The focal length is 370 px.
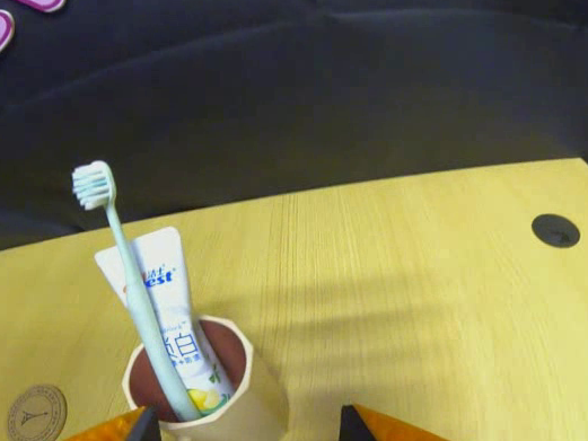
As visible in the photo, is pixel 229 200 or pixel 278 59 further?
pixel 229 200

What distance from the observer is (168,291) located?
171 mm

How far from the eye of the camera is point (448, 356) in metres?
0.234

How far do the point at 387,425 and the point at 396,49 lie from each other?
12.86 inches

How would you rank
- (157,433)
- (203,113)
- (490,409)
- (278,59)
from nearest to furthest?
(157,433) < (490,409) < (278,59) < (203,113)

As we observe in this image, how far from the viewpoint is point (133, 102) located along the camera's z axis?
321mm

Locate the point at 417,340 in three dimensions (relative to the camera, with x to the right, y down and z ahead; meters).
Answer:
(0.096, 0.100, 0.253)

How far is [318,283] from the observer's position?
1.062ft

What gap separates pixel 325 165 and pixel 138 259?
28.0cm

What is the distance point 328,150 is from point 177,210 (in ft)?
0.699

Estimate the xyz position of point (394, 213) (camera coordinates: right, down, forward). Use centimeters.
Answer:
(10.8, -0.9, 38.1)

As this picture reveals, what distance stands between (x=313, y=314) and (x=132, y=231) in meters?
0.300

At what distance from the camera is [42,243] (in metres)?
0.522

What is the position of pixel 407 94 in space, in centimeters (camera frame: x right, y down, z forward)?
(11.6, -14.3, 33.2)

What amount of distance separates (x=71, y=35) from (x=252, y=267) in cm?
31.7

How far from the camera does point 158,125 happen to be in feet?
1.144

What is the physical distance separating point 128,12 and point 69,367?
0.393m

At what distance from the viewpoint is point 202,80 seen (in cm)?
31.3

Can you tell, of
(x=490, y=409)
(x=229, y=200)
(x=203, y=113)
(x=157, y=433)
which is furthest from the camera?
(x=229, y=200)

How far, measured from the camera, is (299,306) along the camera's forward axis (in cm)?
30.8

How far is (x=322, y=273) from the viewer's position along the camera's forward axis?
13.15 inches

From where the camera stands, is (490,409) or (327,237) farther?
(327,237)

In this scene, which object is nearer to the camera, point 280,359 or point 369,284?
point 280,359
